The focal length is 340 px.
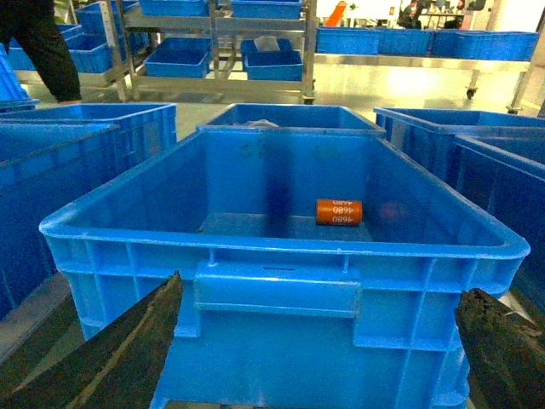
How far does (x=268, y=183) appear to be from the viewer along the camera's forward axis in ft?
2.026

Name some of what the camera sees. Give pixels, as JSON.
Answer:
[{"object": "person", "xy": [39, 43]}]

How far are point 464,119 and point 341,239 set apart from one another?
2.359ft

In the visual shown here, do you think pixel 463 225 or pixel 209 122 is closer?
pixel 463 225

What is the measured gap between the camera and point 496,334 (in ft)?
0.273

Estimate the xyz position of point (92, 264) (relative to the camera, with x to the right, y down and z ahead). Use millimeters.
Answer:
(-120, 34, 218)

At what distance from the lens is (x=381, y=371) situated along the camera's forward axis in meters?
0.249

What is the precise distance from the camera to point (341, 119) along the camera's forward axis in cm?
99.0

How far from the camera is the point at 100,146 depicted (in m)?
0.571

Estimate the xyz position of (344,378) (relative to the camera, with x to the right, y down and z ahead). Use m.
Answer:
(0.048, 0.124, 0.253)

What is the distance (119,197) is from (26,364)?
0.608ft

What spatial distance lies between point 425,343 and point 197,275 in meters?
0.160

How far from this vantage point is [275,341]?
0.788 feet

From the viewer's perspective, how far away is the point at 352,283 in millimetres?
204

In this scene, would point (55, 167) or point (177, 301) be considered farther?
point (55, 167)

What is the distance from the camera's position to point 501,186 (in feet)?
1.564

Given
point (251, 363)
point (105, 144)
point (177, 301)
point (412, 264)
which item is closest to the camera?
point (177, 301)

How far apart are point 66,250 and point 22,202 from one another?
22.8cm
